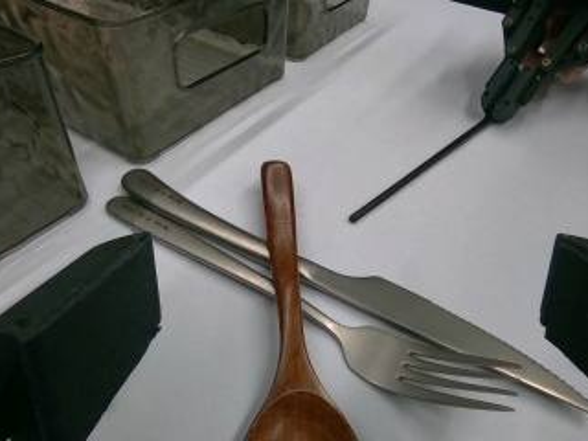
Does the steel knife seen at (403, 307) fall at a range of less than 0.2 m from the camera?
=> Yes.
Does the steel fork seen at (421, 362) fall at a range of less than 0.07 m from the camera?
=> No.
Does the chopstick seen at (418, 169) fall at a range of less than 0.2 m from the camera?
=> No.
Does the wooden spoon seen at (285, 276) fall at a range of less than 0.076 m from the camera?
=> No.
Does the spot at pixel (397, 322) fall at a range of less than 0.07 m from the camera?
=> No.
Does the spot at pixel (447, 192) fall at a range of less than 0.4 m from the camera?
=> Yes.
